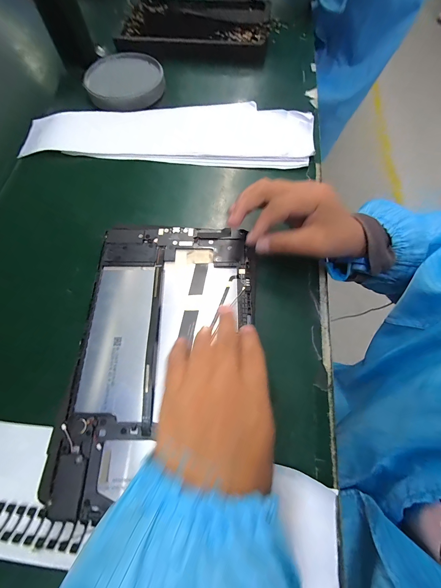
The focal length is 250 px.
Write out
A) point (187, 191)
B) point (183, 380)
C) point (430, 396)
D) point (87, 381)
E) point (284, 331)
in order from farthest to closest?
point (187, 191)
point (284, 331)
point (87, 381)
point (430, 396)
point (183, 380)

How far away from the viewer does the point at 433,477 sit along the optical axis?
5.61 inches

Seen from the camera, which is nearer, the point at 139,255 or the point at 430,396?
the point at 430,396

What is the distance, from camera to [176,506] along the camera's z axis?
0.369 ft

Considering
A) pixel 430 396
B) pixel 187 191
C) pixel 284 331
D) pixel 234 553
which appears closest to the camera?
pixel 234 553

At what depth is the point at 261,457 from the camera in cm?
13.0

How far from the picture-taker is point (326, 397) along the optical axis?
0.216 metres

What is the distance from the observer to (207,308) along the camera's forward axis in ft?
0.760

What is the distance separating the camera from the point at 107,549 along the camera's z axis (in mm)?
109

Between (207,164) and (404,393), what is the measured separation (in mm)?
314

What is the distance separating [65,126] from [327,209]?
373 millimetres

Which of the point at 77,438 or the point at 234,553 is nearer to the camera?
the point at 234,553

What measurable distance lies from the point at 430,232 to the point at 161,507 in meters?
0.301

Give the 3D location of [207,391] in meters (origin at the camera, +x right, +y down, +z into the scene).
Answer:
(-0.007, 0.056, 0.143)

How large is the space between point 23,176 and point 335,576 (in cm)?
49.4

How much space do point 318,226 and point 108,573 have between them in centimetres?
23.4

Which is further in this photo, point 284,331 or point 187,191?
point 187,191

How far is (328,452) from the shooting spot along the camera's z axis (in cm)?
20.0

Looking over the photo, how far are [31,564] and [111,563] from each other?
0.116m

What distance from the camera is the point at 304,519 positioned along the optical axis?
0.186 meters

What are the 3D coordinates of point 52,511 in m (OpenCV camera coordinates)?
(-0.117, 0.151, 0.174)

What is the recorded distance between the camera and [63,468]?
7.12 inches

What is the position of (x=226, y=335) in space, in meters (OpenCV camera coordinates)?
(0.004, 0.029, 0.172)
